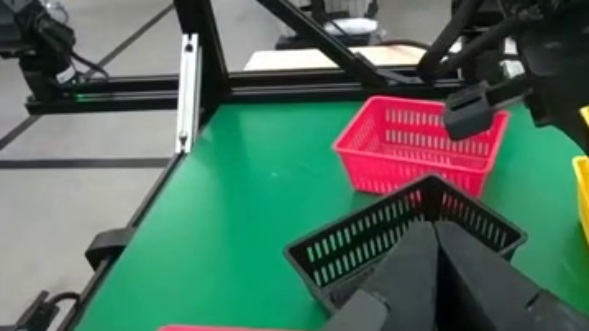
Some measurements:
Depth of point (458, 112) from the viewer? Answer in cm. Approximately 33.3 cm.
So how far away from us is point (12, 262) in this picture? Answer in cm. The camera is 196.3 cm from point (12, 262).
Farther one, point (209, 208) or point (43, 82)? That's point (43, 82).
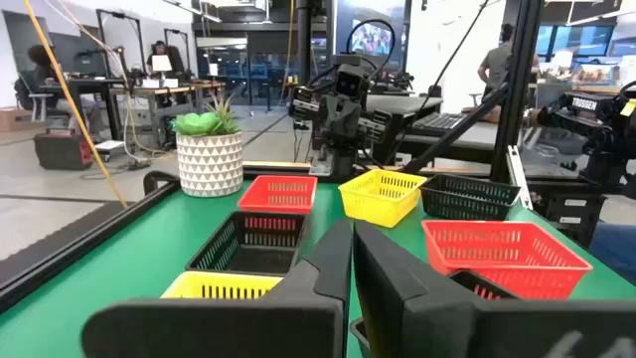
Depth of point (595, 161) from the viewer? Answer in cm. Approximately 76.0 cm.
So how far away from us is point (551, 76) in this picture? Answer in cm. The camera is 432.6 cm from point (551, 76).
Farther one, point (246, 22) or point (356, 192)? That's point (246, 22).
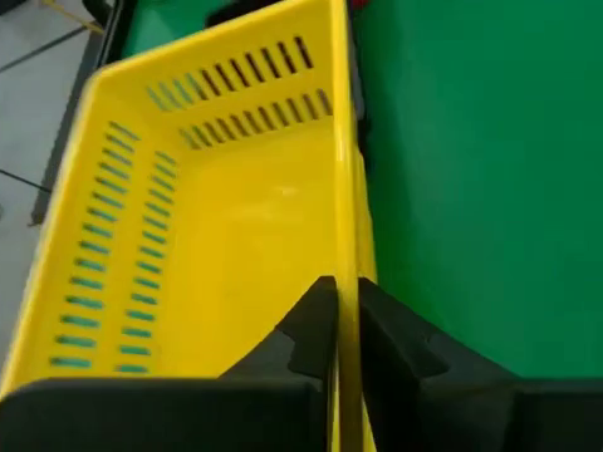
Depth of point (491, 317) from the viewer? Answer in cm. Approximately 20.4 cm.
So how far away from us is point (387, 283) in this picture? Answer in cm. The camera is 23.5 cm from point (387, 283).
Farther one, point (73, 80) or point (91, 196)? That's point (73, 80).
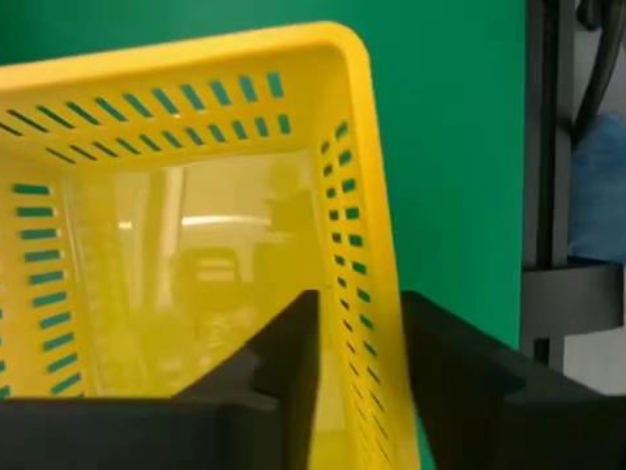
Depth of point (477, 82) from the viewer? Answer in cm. Approximately 15.8 cm.
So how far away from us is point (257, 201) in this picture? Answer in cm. The camera is 16.0 cm from point (257, 201).
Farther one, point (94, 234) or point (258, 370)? That's point (94, 234).
